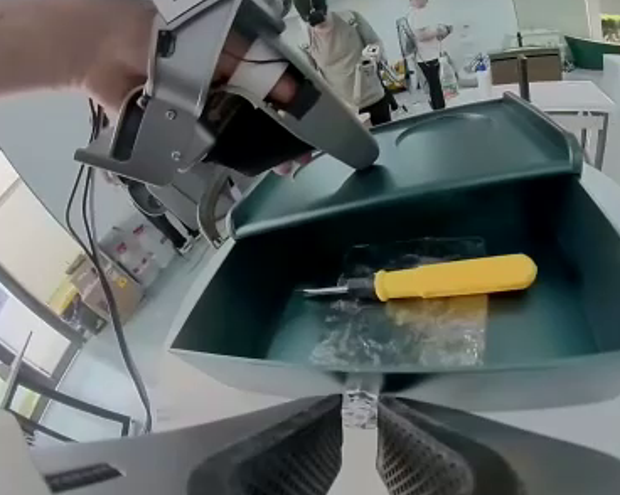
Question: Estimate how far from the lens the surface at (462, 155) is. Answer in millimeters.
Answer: Roughly 138 millimeters

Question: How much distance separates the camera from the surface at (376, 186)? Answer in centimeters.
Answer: Roughly 15.5 centimeters

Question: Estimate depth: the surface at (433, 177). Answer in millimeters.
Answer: Roughly 134 millimeters

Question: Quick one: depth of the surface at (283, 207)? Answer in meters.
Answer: Roughly 0.196 meters

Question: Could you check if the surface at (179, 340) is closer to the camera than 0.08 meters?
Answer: No

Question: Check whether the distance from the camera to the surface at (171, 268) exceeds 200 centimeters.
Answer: Yes

